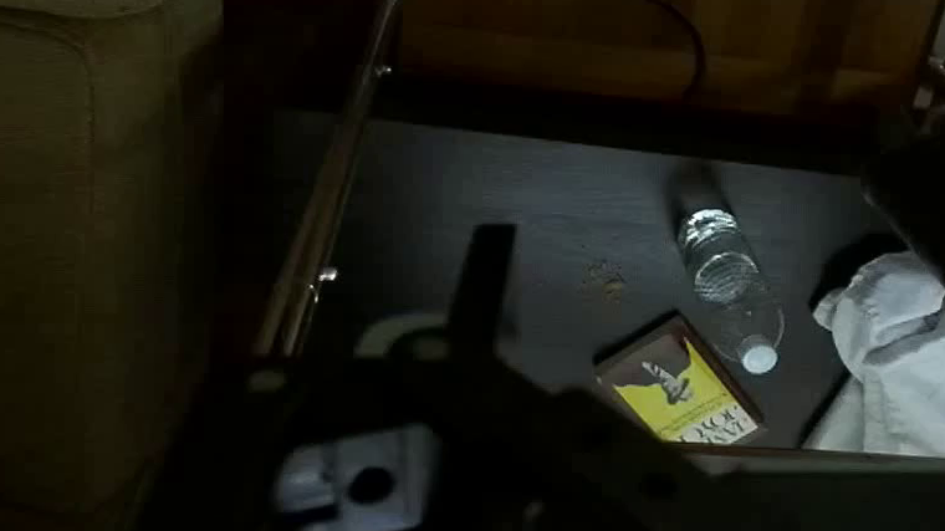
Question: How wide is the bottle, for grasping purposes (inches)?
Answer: 2.3 in

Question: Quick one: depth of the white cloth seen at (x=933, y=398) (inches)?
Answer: 35.2 in

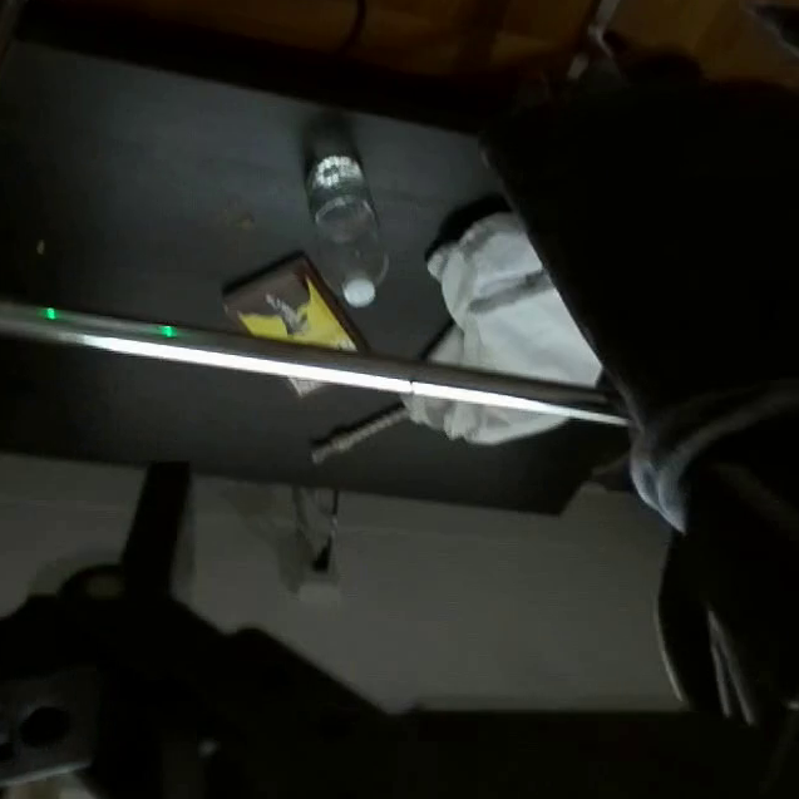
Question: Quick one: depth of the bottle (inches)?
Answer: 32.7 in

